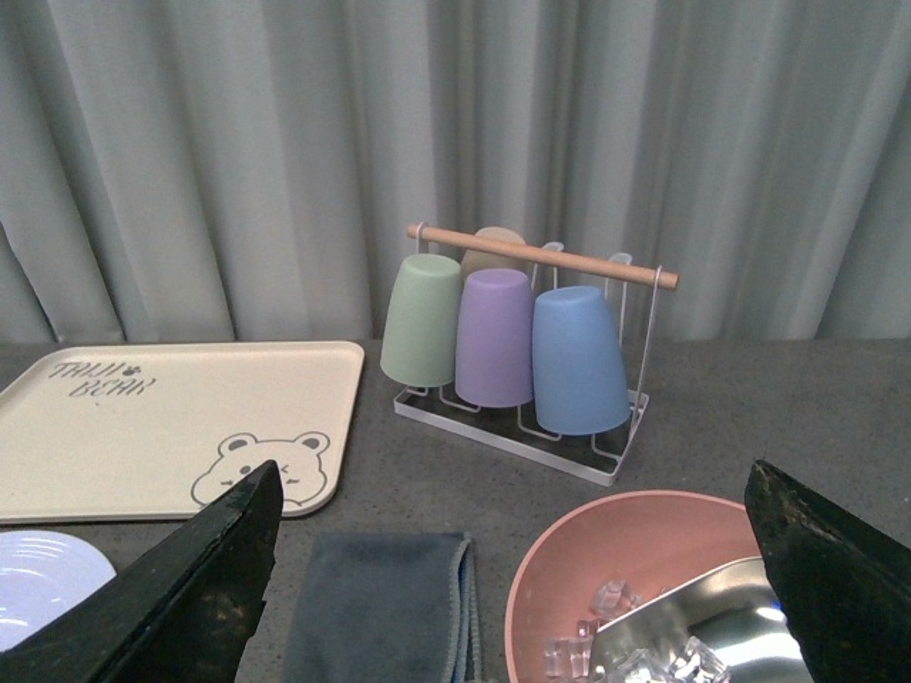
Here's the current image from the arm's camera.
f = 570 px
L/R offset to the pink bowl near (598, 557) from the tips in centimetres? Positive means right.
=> 7.8
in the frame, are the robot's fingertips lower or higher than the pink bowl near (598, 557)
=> higher
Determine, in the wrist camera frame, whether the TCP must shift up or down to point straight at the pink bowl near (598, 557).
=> down
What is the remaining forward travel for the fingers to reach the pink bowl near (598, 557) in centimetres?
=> 15.9
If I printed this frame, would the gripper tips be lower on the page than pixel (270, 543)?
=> no
